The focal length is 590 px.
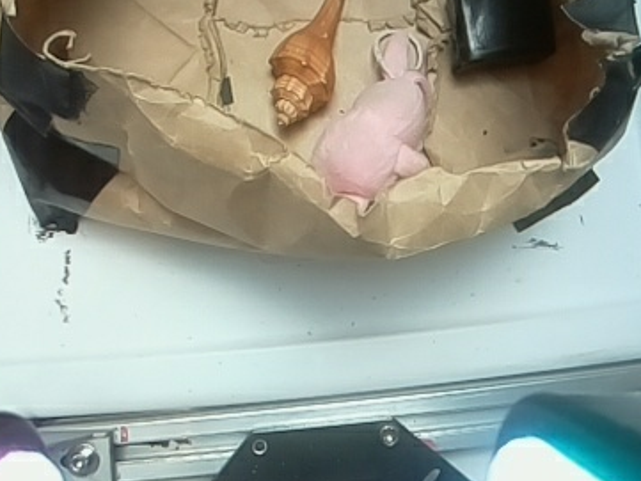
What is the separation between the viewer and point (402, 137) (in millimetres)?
267

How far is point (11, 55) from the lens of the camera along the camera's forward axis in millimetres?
186

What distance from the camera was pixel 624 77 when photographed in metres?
0.198

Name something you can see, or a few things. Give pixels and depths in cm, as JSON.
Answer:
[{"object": "pink plush toy", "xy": [371, 132], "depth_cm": 26.3}, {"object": "tan striped conch shell", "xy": [309, 61], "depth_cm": 27.1}, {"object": "white lid", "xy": [251, 323], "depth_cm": 28.6}, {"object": "black box", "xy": [501, 18], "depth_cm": 28.1}]

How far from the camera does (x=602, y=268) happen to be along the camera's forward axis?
30.1 cm

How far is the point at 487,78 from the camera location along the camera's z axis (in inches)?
11.73

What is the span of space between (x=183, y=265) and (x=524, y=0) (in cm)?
20.6

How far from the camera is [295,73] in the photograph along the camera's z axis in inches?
10.73

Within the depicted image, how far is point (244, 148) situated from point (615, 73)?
0.409 ft

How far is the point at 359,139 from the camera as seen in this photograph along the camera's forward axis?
0.263 meters

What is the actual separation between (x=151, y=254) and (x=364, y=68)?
0.141 meters

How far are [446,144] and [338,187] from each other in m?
0.067

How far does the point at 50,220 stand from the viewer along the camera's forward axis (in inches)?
11.04

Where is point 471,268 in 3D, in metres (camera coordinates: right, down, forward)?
(0.074, 0.014, 0.296)

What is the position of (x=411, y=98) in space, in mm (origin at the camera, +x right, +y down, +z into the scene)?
(41, -65, 272)
